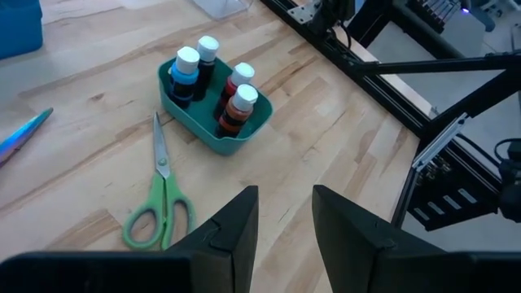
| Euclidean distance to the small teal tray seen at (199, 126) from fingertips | 26.2 cm |
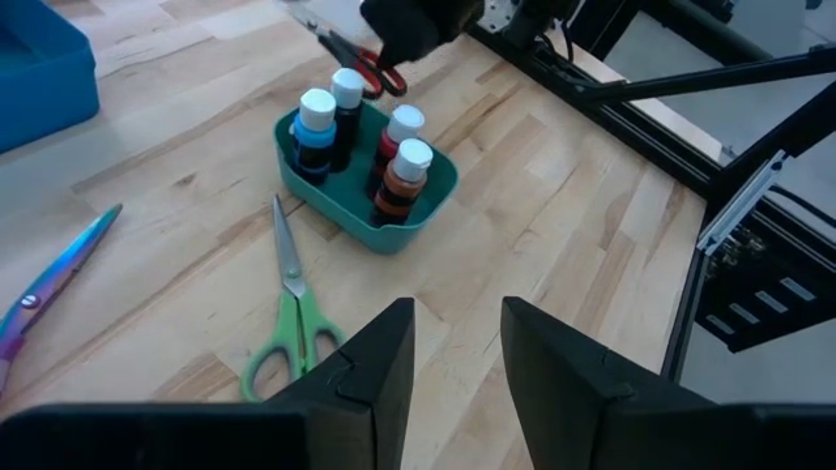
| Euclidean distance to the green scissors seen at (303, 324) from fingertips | 24.0 cm |
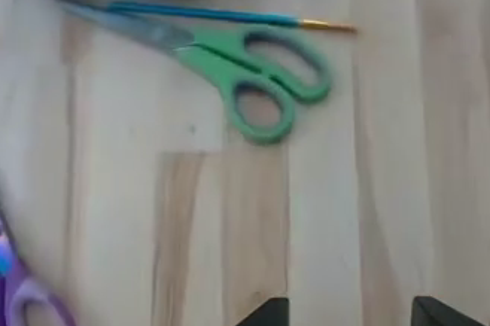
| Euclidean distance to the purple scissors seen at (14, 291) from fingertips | 26.2 cm |
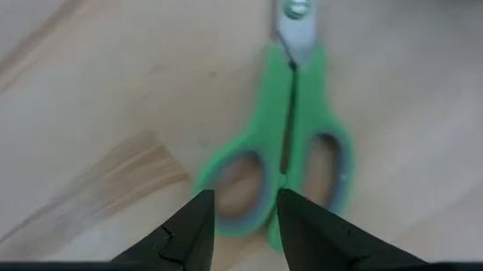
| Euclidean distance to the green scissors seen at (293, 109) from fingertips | 4.7 cm |
